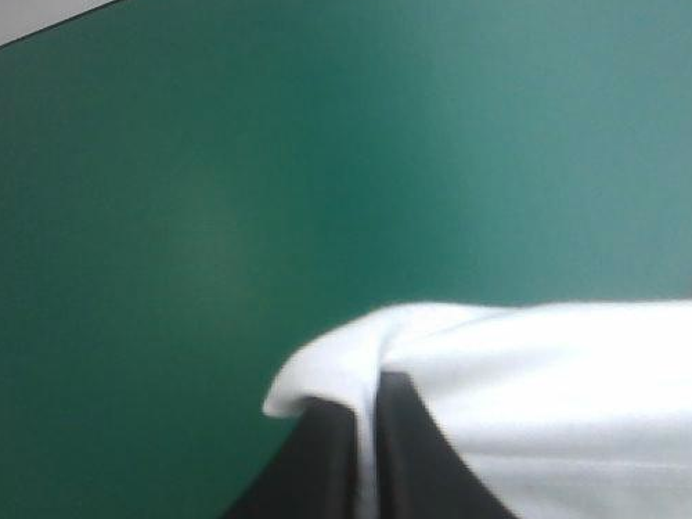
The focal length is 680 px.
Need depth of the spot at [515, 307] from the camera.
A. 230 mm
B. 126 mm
A
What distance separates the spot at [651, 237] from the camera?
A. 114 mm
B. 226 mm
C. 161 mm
B
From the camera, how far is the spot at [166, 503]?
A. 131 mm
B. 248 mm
B
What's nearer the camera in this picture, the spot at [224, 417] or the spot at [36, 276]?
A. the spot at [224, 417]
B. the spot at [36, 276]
A
